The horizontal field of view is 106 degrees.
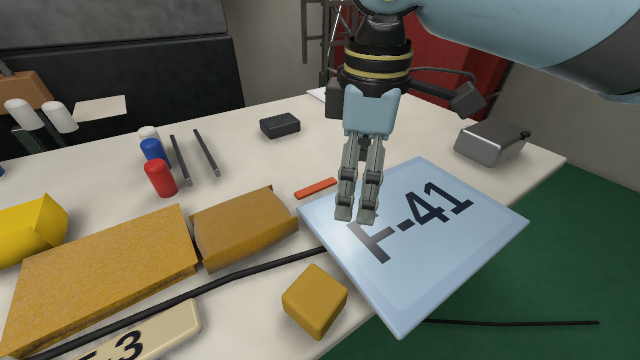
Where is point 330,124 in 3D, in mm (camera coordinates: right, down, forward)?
(46, -241, 1049)

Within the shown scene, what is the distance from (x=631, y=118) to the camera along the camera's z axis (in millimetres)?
1766

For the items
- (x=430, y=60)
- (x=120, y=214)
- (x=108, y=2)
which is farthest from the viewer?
(x=430, y=60)

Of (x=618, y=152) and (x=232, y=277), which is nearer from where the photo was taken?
(x=232, y=277)

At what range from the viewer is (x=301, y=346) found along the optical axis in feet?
1.367

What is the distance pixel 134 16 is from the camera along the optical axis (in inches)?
48.86

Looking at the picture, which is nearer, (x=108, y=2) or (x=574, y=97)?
(x=108, y=2)

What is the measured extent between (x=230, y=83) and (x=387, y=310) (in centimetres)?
164.1

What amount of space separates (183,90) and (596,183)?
10.292 ft

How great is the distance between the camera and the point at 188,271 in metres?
0.502

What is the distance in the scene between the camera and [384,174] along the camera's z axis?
0.754 metres

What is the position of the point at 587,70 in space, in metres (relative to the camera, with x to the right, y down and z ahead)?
(0.206, -0.084, 0.186)

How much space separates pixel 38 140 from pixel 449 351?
2121mm

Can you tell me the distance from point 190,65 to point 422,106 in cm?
134.2

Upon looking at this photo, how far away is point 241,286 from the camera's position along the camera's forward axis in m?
0.496

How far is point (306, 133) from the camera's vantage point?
3.233 ft

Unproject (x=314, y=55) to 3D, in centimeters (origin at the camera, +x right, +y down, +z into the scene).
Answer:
(-6.6, -149.6, 290.4)

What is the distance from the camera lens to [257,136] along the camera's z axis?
961 millimetres

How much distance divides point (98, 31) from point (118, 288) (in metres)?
1.399

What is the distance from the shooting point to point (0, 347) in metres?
0.382

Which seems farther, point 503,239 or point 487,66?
point 487,66

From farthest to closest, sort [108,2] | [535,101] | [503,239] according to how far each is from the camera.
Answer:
[535,101], [108,2], [503,239]

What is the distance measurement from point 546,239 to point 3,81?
2892mm
